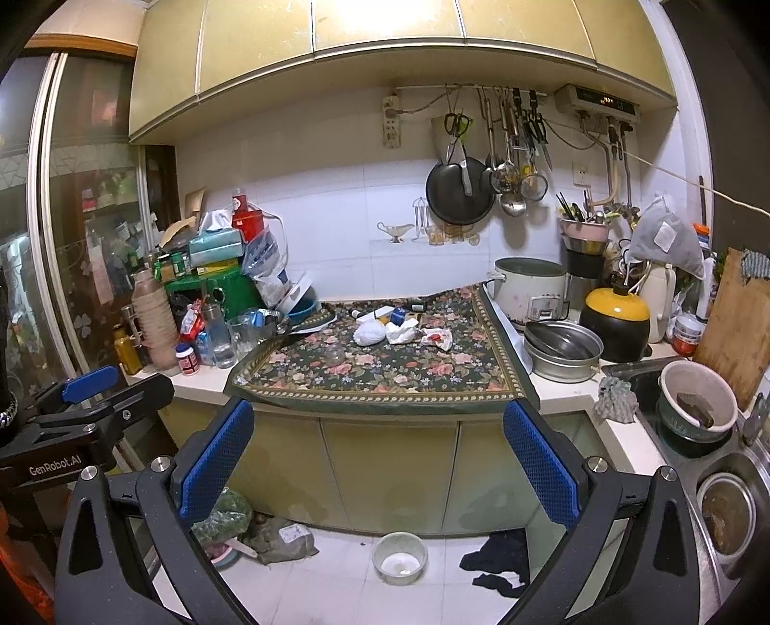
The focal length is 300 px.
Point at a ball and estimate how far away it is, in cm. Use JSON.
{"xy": [369, 333], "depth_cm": 84.6}
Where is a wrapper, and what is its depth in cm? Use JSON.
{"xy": [401, 332], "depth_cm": 84.7}
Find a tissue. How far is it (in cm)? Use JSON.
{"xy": [437, 338], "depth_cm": 78.9}
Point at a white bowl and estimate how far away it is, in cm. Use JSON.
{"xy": [400, 558], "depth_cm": 82.6}
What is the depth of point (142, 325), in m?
0.675
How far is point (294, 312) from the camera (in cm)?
101.8
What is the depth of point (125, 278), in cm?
85.5
